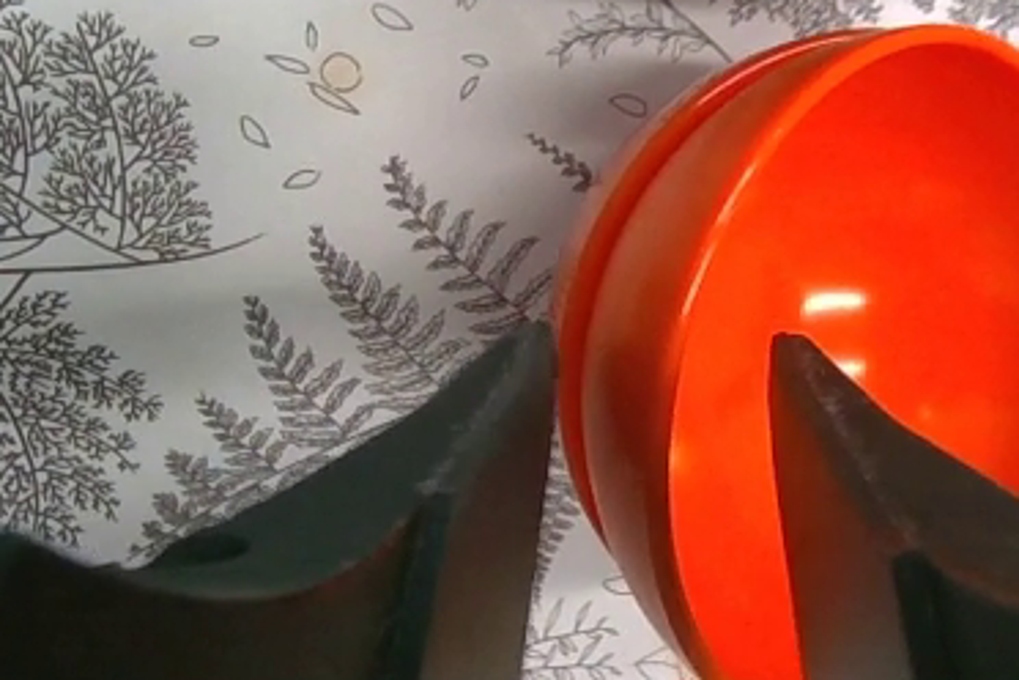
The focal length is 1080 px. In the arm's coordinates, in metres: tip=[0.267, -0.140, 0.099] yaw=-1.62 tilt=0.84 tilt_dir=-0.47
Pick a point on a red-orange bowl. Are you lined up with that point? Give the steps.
Red-orange bowl: at (888, 201)
Going straight down, the gripper lands at: (501, 268)
Gap right in the picture ≈ 0.059 m
Gap up in the picture ≈ 0.016 m
Picture right, in the arm's axes = (cos(yaw), sin(yaw)) = (cos(-1.62), sin(-1.62)) = (-0.049, -0.999)
Picture up, in the arm's axes = (-sin(yaw), cos(yaw)) = (0.999, -0.049)
Move = gap right × picture right + gap up × picture up = 0.059 × (-0.049, -0.999) + 0.016 × (0.999, -0.049) = (0.013, -0.060) m
Goal = tip + move = (0.267, -0.140) + (0.013, -0.060) = (0.280, -0.200) m
Distance to move = √(0.013² + (-0.060)²) = 0.061 m
Lined up (within 0.02 m)? 0.061 ≥ 0.02, so no
